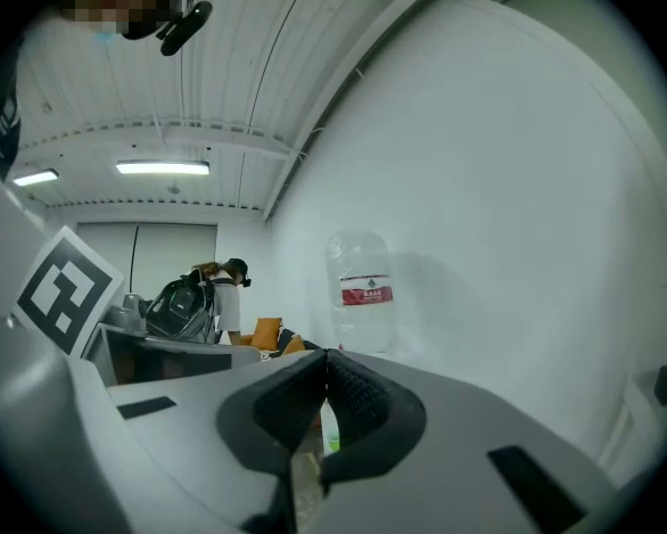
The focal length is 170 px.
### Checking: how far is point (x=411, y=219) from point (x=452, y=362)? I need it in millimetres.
I get 593 mm.

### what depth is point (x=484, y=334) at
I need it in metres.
0.434 m from the camera.

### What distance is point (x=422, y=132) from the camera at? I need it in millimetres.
Around 611 mm.

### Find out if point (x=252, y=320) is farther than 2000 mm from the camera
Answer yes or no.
yes

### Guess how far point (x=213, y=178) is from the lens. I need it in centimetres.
218.4 cm from the camera.

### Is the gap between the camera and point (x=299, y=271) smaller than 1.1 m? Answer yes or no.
no

